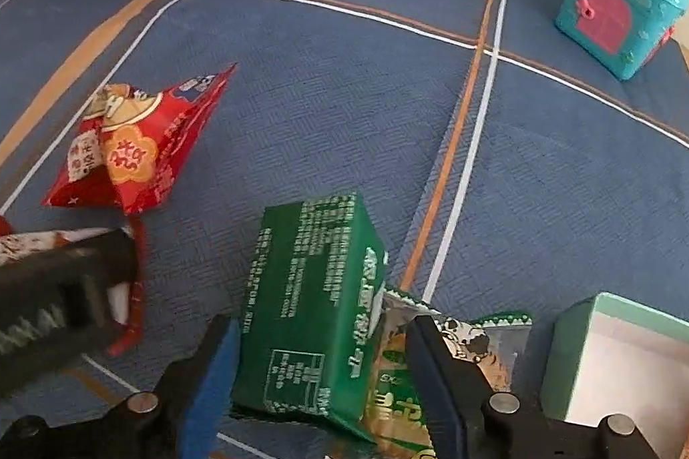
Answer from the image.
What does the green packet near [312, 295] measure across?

Roughly 4.1 centimeters.

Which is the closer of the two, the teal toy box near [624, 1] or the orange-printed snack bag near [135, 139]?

The orange-printed snack bag.

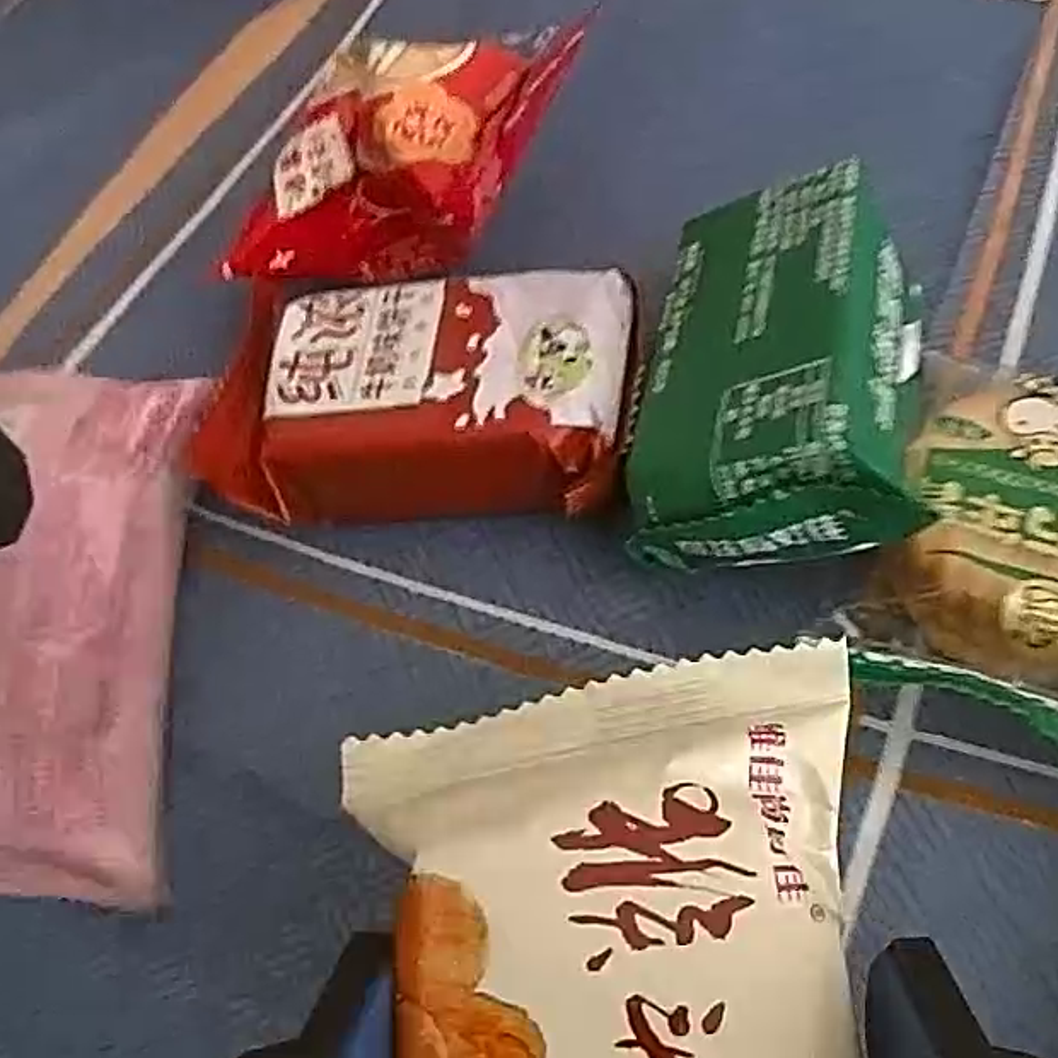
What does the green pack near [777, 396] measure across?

Roughly 4.4 centimeters.

